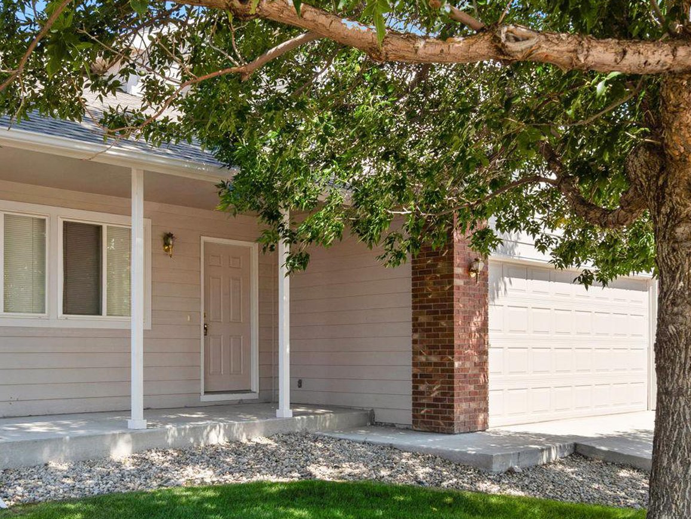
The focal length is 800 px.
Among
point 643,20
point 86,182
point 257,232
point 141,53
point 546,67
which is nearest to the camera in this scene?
point 643,20

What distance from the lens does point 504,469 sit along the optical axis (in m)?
8.05

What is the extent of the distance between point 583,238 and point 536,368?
5441 millimetres

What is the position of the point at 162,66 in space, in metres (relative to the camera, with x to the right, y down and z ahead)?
(-1.45, -1.53, 6.41)

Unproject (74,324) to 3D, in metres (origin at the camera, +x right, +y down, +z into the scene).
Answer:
(-3.28, 0.80, 9.59)

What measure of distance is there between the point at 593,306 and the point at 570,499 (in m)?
5.54

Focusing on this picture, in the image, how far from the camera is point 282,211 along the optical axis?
7834mm

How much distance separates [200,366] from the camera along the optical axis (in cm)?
1081

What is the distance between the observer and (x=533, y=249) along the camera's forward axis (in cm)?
1098

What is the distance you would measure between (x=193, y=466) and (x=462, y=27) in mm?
5106

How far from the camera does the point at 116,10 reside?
232 inches

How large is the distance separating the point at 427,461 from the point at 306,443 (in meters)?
1.45

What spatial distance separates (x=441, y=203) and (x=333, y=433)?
15.1 ft

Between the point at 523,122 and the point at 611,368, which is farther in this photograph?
the point at 611,368

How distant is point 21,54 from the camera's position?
5.70 meters

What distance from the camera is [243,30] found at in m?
5.05

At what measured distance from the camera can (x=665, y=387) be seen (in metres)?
3.74

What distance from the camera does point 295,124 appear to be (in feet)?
21.3

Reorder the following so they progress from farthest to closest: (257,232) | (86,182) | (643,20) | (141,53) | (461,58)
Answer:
(257,232) > (86,182) > (141,53) > (643,20) > (461,58)

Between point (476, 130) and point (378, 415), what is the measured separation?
5961 mm

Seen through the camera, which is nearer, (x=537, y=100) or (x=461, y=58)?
(x=461, y=58)

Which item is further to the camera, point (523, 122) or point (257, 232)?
point (257, 232)

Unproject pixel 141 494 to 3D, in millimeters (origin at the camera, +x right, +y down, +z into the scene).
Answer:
(-1626, 1866, 6267)
